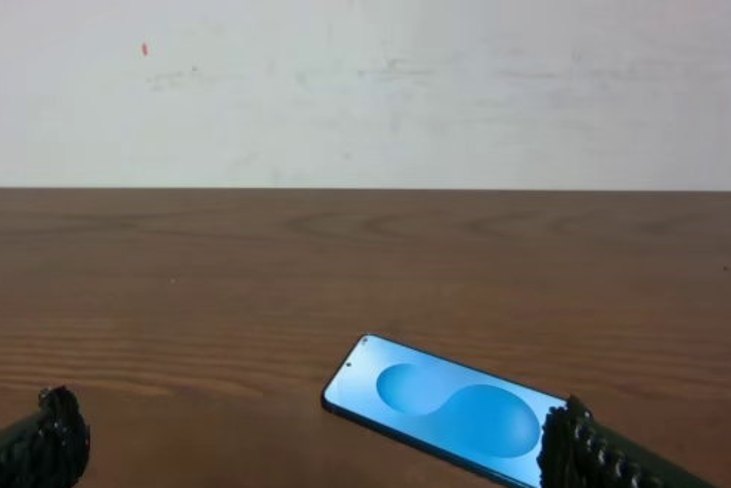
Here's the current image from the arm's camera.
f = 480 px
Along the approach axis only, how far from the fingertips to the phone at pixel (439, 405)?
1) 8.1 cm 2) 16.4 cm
2)
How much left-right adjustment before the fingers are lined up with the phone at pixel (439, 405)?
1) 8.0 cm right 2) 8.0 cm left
1)
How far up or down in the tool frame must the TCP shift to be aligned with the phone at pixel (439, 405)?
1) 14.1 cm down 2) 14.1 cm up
1)
